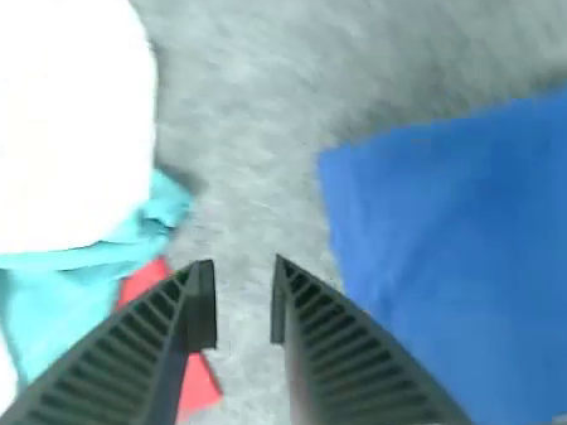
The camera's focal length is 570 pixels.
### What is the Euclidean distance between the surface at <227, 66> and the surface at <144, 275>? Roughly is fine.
5 inches

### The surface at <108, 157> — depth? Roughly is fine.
11 inches

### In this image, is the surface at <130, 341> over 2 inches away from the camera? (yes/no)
Yes

